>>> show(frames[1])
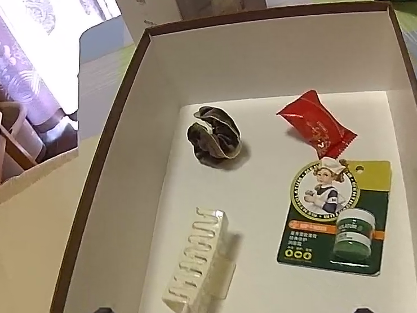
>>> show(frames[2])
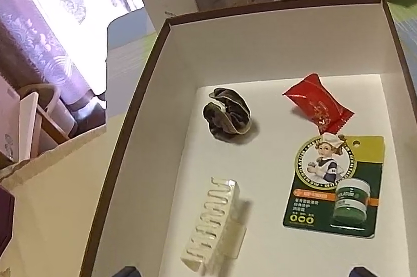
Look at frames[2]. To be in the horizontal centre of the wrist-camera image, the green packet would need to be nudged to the left.
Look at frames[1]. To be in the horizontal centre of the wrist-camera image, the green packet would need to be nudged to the left.
